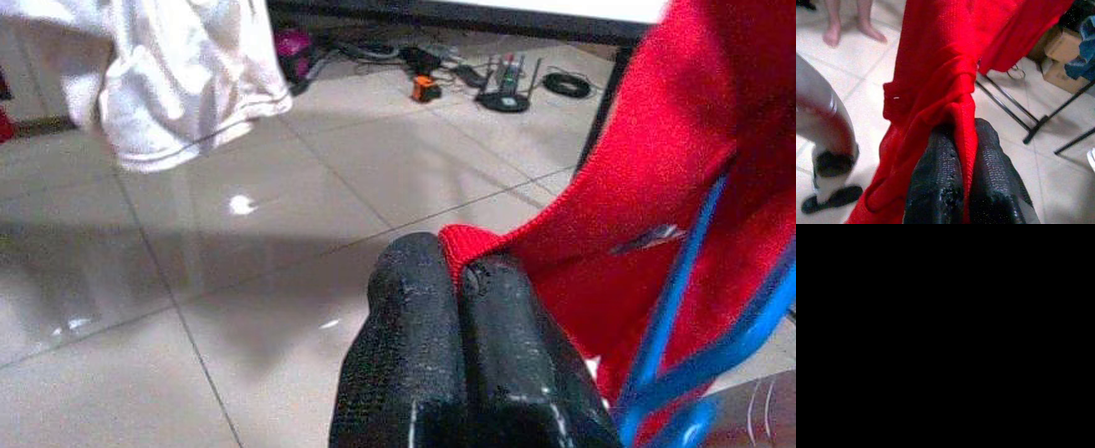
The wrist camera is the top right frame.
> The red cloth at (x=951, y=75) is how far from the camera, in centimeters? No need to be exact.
8 centimeters or so.
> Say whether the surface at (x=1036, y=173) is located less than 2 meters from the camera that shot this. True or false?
True.
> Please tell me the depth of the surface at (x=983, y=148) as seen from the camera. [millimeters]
I'd say 66 millimeters.
